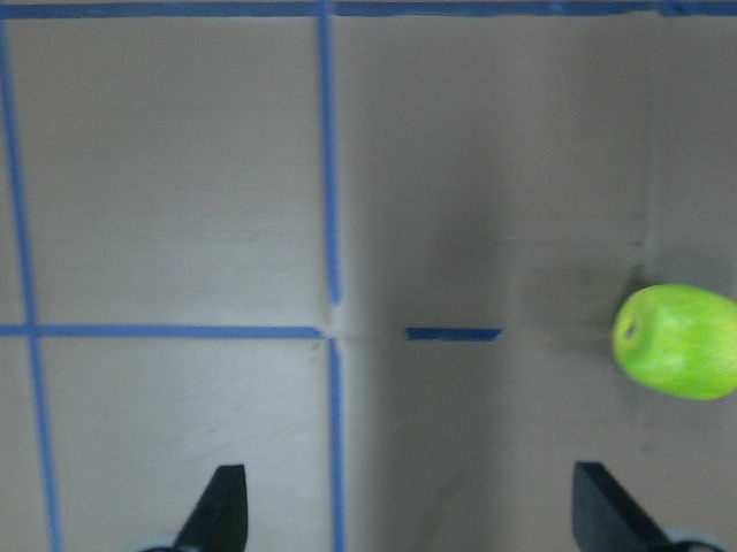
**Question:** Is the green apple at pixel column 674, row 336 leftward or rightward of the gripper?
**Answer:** Right.

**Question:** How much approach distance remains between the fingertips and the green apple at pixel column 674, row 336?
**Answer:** Around 17.8 cm.

